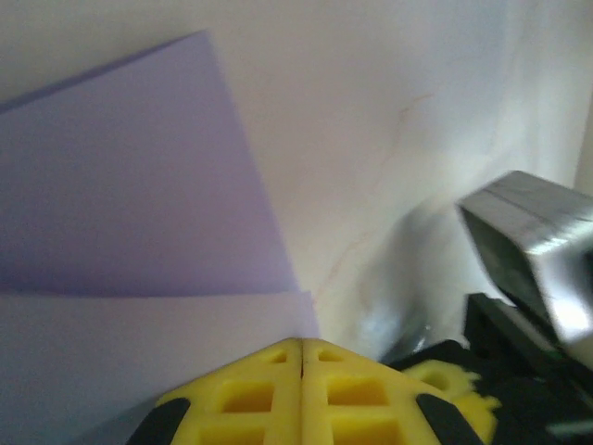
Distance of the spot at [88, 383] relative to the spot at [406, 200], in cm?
About 11.9 centimetres.

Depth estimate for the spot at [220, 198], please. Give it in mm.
About 81 millimetres.

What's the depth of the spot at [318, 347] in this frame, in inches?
About 3.3 inches.

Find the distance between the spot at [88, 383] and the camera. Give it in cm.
About 6.9 centimetres.

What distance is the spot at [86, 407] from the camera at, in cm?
About 6.9 centimetres.

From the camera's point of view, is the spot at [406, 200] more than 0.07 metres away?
Yes.

